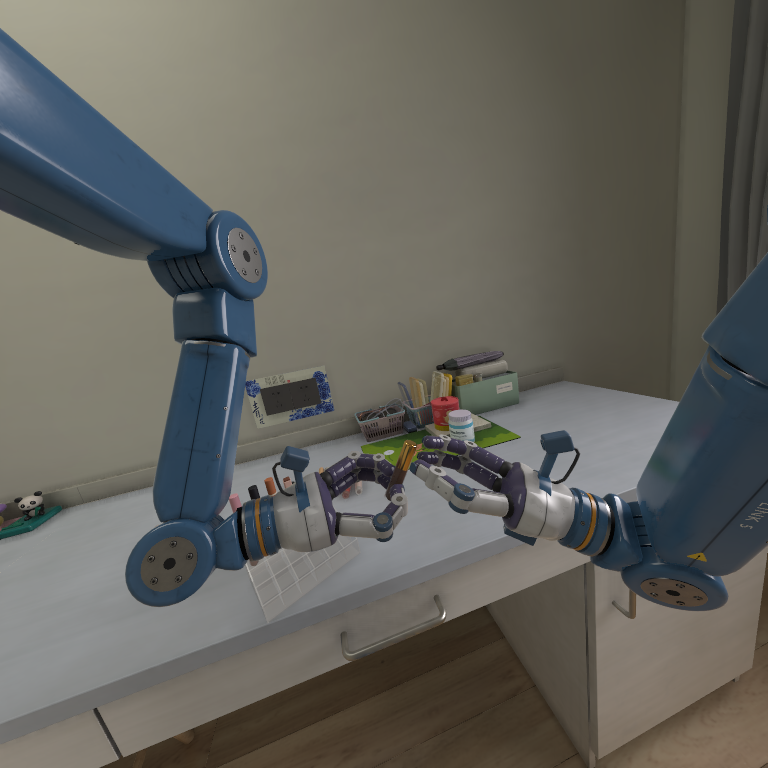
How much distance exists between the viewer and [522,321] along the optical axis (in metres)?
1.066

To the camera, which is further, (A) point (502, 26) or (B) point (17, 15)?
(A) point (502, 26)

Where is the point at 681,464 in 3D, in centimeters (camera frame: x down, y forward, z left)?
(5.7, 20.2, -21.2)

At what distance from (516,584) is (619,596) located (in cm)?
25.9

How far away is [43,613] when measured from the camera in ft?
1.469

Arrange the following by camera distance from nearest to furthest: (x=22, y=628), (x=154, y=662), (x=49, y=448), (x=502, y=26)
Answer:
(x=154, y=662), (x=22, y=628), (x=49, y=448), (x=502, y=26)

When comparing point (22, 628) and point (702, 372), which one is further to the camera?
point (22, 628)

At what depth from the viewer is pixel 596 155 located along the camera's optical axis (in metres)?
1.025

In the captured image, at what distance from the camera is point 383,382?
976mm

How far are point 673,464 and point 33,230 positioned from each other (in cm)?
126.3

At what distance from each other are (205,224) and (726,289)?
1.637 m

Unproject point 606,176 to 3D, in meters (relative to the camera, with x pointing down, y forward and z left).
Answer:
(-0.770, 1.049, -0.825)

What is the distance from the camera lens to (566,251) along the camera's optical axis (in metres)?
1.061

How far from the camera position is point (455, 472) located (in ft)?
2.075

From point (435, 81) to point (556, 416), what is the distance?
1070mm

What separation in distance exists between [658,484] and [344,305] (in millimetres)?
828

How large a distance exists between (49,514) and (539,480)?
3.845 feet

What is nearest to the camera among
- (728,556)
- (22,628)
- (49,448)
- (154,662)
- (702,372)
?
(702,372)

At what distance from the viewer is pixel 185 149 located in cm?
74.1

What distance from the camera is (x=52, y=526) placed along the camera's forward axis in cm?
71.2

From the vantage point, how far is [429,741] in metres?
0.764

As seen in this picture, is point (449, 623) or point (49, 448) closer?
point (49, 448)

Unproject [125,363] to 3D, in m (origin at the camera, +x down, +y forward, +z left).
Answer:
(-0.057, 0.788, 0.720)
